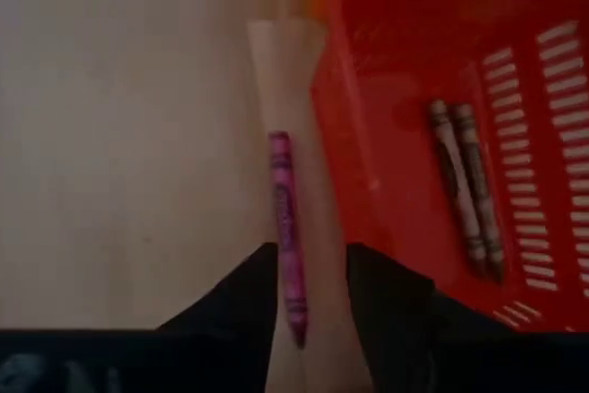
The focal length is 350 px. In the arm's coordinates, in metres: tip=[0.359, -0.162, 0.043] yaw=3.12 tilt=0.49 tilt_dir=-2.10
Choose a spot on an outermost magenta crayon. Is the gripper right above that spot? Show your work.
Outermost magenta crayon: pixel (279, 140)
Going straight down, the gripper lands at: (284, 251)
Error right in the image ≈ -0.003 m
Error up in the image ≈ 0.048 m
Image right, in the arm's axes = (cos(yaw), sin(yaw)) = (cos(3.12), sin(3.12)) = (-1.000, 0.022)
Image up, in the arm's axes = (-sin(yaw), cos(yaw)) = (-0.022, -1.000)
Move = error right · image right + error up · image up = -0.003 · (-1.000, 0.022) + 0.048 · (-0.022, -1.000) = (0.002, -0.048) m
Goal = tip + move = (0.359, -0.162) + (0.002, -0.048) = (0.361, -0.210) m
Distance to move = √(0.002² + (-0.048)²) = 0.048 m
Lined up (within 0.02 m)? 0.048 ≥ 0.02, so no
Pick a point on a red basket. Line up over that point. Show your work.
Red basket: pixel (459, 50)
Going straight down, the gripper lands at: (284, 251)
Error right in the image ≈ 0.078 m
Error up in the image ≈ 0.091 m
Image right, in the arm's axes = (cos(yaw), sin(yaw)) = (cos(3.12), sin(3.12)) = (-1.000, 0.022)
Image up, in the arm's axes = (-sin(yaw), cos(yaw)) = (-0.022, -1.000)
Move = error right · image right + error up · image up = 0.078 · (-1.000, 0.022) + 0.091 · (-0.022, -1.000) = (-0.080, -0.089) m
Goal = tip + move = (0.359, -0.162) + (-0.080, -0.089) = (0.279, -0.251) m
Distance to move = √((-0.080)² + (-0.089)²) = 0.120 m
Lined up to begin with (within 0.02 m)? 0.120 ≥ 0.02, so no
